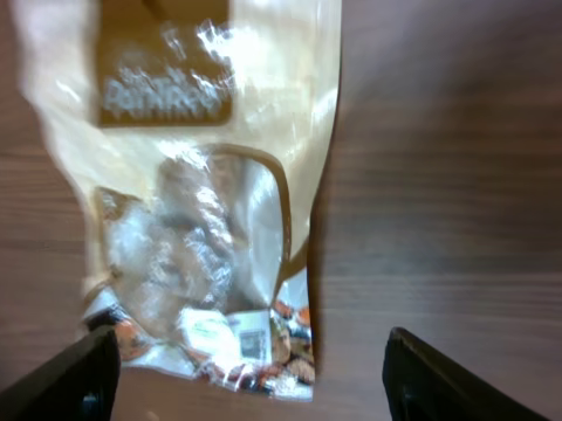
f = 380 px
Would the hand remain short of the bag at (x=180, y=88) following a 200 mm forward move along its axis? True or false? false
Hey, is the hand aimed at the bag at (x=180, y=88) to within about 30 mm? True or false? false
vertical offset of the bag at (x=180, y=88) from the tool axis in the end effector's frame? 50 mm up
